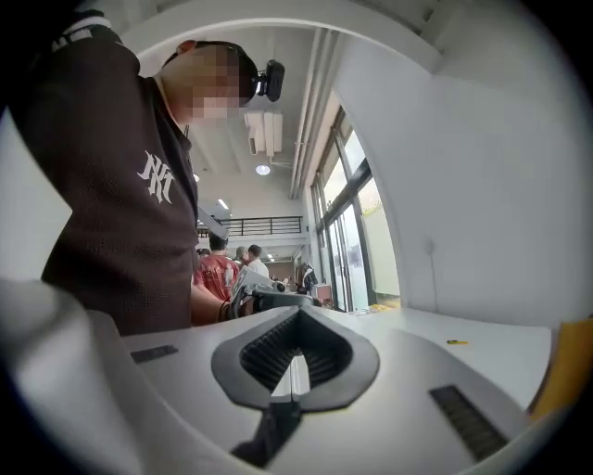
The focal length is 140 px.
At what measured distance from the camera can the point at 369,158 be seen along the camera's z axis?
1.459 m

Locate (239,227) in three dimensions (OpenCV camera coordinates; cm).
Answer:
(-244.9, -39.0, 550.0)

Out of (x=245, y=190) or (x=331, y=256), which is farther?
(x=245, y=190)

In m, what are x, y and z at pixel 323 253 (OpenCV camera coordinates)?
(0.771, 0.513, 4.289)

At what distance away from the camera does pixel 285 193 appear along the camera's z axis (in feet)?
19.890

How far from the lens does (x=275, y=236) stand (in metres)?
5.440

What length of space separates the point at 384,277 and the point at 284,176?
5523mm

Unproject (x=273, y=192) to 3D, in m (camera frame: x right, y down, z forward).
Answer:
(-1.120, -1.988, 6.008)

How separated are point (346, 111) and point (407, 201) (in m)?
1.840

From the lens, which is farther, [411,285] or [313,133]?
[313,133]

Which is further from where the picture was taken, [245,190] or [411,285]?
[245,190]

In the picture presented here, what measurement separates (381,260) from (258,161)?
17.856 feet

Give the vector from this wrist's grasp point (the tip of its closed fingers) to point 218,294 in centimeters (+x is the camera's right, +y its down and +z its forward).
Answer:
(-73.3, 47.2, 102.1)

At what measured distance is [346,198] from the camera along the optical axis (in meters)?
2.591

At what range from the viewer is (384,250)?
180.1cm

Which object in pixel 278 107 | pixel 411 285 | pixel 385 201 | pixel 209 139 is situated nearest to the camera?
pixel 411 285

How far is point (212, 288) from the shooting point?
1.120 metres

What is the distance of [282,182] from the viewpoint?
241.35 inches

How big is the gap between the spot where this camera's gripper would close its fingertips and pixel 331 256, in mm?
3593

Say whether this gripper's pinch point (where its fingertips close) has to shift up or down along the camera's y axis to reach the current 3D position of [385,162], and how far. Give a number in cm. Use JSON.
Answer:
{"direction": "up", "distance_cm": 85.0}

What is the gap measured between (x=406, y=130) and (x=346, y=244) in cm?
220.9

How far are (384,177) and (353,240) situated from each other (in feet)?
4.820

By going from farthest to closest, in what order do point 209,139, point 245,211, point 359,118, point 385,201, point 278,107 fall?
1. point 245,211
2. point 209,139
3. point 278,107
4. point 359,118
5. point 385,201

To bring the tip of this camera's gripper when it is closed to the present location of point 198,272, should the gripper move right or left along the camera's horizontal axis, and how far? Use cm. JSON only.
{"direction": "left", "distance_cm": 90.2}

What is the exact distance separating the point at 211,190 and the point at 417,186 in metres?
7.133

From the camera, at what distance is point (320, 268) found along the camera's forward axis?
14.378ft

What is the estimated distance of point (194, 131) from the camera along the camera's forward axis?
3369 millimetres
